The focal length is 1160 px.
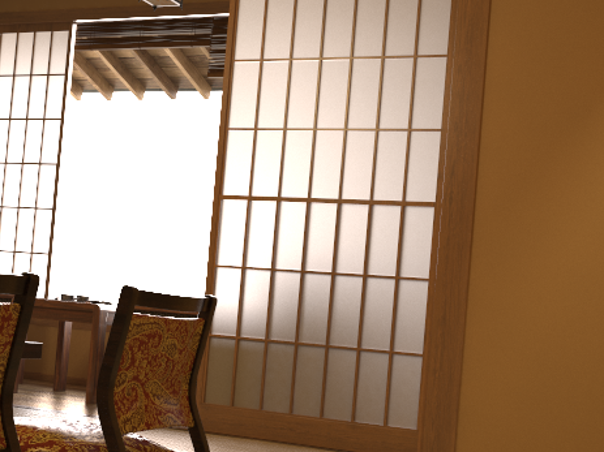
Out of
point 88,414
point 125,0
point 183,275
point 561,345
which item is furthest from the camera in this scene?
point 183,275

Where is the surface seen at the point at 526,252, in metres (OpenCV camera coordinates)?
(0.83, 0.10, 4.43)

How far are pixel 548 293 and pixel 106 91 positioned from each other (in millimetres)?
5432

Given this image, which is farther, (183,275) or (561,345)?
(183,275)

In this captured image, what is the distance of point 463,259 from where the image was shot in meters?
4.50

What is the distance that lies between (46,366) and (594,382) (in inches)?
152

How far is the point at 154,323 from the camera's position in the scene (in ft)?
9.31

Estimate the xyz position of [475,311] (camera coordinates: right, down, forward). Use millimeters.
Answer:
(654, 329, 4472)

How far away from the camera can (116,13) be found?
7148 millimetres

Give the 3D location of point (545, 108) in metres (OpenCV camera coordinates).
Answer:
(0.90, -0.44, 4.46)

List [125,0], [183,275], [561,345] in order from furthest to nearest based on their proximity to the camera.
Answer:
[183,275] → [125,0] → [561,345]

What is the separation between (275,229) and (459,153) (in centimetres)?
82

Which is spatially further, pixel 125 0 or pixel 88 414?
pixel 125 0

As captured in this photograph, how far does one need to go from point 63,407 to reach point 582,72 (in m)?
2.74

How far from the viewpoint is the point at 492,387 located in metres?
4.42

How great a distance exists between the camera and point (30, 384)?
656cm

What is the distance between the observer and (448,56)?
4649mm

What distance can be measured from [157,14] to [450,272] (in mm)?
3265

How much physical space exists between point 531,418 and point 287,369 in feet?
9.63

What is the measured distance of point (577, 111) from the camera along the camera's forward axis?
4422 millimetres

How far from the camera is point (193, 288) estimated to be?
44.4 feet

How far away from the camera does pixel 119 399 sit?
2771mm
